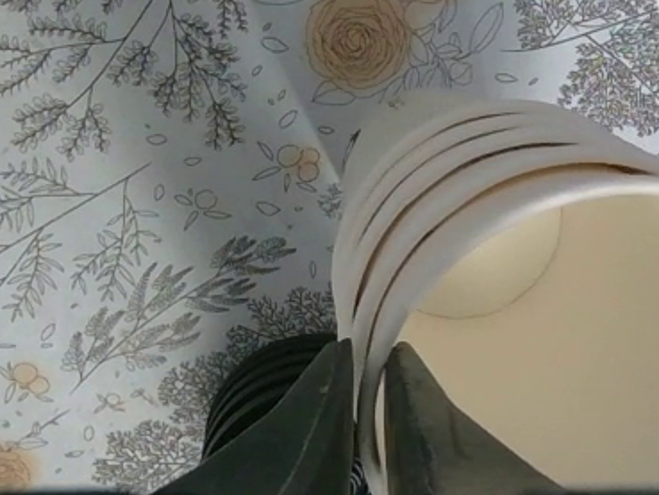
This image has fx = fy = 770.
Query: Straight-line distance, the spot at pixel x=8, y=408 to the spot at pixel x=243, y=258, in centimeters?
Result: ~11.9 cm
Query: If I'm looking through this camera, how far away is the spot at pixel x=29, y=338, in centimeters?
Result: ~32.0 cm
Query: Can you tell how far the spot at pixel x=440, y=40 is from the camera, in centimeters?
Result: ~29.2 cm
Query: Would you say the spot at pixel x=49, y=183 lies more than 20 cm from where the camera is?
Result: Yes
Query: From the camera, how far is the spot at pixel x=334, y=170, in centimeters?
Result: ~30.6 cm
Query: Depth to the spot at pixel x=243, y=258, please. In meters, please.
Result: ~0.315 m
